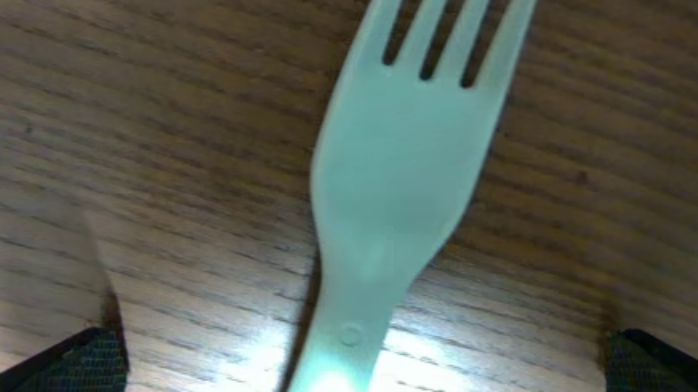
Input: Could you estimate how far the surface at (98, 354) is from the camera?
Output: 92 millimetres
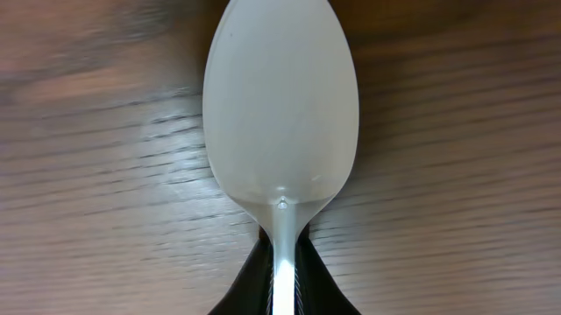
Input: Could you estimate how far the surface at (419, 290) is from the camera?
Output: 109 millimetres
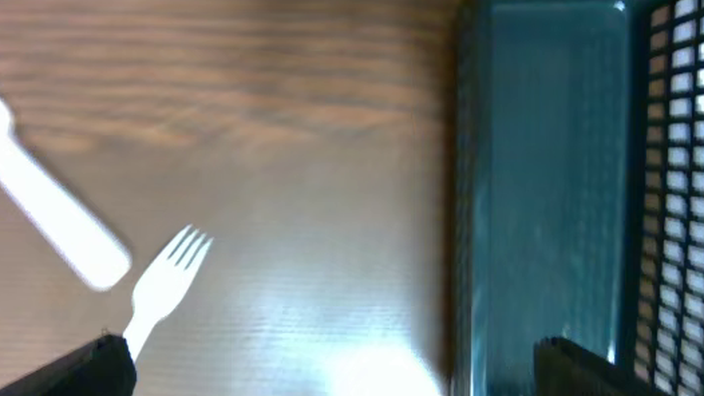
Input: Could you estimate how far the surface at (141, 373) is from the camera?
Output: 268 millimetres
